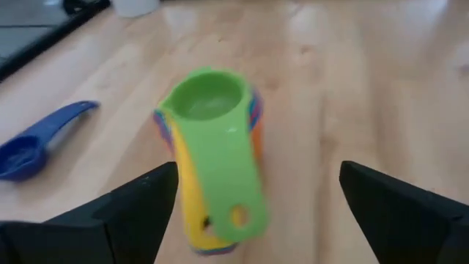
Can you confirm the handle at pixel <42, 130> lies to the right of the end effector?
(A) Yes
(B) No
B
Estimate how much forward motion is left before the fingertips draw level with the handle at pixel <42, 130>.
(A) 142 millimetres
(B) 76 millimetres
A
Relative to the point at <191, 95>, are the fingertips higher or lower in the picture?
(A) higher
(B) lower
B
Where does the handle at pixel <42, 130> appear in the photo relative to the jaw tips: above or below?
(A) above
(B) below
A
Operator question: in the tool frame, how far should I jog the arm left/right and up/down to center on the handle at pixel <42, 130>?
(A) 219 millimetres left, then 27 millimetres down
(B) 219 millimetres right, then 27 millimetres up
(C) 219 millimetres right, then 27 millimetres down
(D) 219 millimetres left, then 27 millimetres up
A
